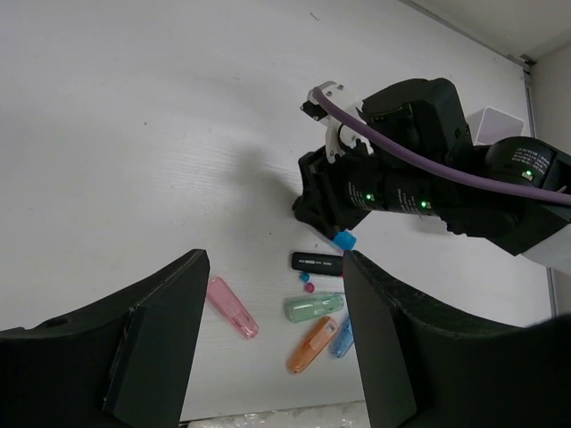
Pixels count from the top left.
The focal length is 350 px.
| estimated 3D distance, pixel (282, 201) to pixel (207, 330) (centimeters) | 19 |
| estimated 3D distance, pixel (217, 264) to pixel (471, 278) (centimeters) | 46 |
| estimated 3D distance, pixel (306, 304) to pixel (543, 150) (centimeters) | 30 |
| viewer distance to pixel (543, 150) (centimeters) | 26 |
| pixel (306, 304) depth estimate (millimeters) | 452 |
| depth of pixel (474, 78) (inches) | 29 |
